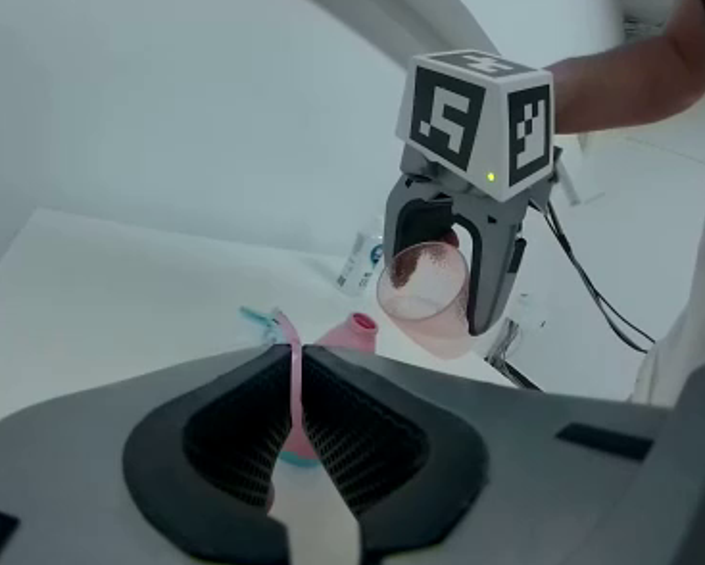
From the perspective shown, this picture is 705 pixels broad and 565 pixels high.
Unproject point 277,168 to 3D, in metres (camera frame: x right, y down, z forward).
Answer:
(-0.163, -0.251, 0.591)

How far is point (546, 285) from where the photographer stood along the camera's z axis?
199.4cm

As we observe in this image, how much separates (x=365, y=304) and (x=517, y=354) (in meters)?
2.104

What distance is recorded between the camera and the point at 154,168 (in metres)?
0.435

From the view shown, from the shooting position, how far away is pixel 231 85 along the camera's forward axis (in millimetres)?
432

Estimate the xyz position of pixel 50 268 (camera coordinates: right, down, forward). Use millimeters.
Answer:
(-377, 7, 256)

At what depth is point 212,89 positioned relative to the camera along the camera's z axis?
41.6cm

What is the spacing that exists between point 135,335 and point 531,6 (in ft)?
4.218

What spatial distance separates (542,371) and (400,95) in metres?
2.304

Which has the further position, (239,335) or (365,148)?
(365,148)

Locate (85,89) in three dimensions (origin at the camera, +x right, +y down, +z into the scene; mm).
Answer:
(-445, -302, 285)

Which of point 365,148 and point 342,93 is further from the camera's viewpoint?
point 365,148

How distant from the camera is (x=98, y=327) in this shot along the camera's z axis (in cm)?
25.0

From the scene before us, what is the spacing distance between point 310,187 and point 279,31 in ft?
1.189

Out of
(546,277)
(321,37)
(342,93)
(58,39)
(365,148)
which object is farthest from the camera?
(546,277)

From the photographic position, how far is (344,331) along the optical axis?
246 millimetres

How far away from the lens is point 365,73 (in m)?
0.586

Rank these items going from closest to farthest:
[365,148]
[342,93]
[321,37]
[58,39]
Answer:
[58,39], [321,37], [342,93], [365,148]

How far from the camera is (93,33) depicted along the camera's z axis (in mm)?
239

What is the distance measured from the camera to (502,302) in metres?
0.226

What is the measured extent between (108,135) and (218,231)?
303 millimetres

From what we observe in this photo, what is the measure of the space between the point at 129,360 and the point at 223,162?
16.70 inches

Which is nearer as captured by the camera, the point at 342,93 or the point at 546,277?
the point at 342,93
